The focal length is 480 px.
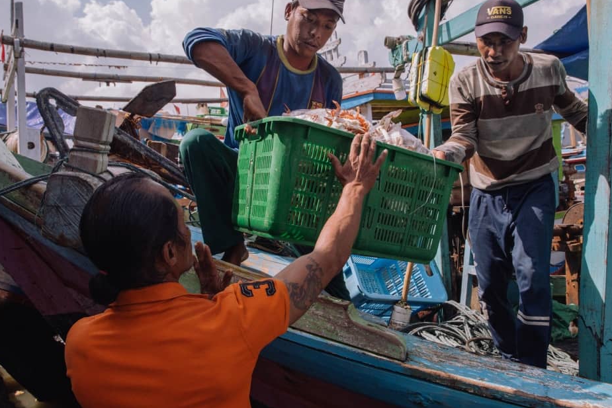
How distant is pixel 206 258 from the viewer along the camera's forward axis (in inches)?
77.5

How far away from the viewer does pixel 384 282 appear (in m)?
5.22

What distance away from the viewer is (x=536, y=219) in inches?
109

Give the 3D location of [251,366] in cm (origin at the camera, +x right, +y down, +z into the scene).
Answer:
(-15, 45, 135)

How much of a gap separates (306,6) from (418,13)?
298cm

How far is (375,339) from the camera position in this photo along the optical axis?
6.74ft

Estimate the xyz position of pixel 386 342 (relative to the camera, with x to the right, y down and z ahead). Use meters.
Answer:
(0.34, 0.58, 2.03)

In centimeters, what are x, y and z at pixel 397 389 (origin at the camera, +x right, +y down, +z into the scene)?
(37, 74, 194)

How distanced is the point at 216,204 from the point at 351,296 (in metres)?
2.22

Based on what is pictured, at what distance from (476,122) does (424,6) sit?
2.42m

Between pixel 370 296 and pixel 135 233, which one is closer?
pixel 135 233

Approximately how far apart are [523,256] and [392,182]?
1.19 m

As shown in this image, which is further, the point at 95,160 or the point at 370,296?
the point at 370,296

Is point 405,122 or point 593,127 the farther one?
point 405,122

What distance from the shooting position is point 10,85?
345 inches

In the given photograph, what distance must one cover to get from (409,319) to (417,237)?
76.1 inches

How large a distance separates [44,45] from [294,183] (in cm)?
822

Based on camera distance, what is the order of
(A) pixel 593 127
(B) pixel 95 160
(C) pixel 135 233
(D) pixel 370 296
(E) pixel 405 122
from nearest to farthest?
(C) pixel 135 233 → (B) pixel 95 160 → (A) pixel 593 127 → (D) pixel 370 296 → (E) pixel 405 122

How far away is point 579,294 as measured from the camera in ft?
9.16

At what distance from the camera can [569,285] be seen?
5.14m

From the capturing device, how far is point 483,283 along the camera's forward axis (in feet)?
9.89

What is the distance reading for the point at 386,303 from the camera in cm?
429

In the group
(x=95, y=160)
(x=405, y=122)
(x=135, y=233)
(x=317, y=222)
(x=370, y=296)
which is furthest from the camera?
(x=405, y=122)
